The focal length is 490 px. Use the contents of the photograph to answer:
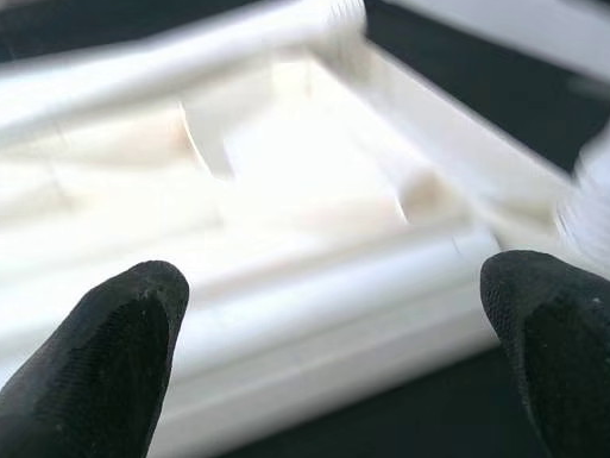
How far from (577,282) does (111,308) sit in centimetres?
7.3

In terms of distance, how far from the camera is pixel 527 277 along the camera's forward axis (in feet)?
0.28

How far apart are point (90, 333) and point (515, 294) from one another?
71 millimetres

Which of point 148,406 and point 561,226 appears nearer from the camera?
point 148,406

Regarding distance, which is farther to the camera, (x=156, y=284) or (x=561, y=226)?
(x=561, y=226)

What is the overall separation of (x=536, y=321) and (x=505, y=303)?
10mm

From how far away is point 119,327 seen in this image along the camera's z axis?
73 mm

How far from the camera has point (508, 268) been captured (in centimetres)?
9.3

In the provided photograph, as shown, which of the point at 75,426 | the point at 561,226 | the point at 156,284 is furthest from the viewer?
the point at 561,226

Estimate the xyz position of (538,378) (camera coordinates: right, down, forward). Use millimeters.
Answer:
(38, 24, 80)

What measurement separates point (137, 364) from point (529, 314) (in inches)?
2.53

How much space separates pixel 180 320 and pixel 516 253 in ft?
0.22

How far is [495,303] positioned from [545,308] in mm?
17

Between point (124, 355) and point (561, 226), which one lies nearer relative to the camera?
point (124, 355)

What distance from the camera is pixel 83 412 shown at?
6.2 cm

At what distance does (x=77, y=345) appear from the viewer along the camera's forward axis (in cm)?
6.8

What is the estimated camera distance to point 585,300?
7.2 centimetres

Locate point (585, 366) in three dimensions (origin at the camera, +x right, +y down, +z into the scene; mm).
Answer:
(40, 20, 69)

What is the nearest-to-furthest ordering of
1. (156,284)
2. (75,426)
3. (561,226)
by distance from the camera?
(75,426)
(156,284)
(561,226)

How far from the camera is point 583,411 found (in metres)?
0.07

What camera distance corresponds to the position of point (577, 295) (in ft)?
0.24

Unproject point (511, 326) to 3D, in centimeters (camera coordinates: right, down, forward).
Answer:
(3.7, 1.7, 8.8)

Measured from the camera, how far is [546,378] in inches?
3.07
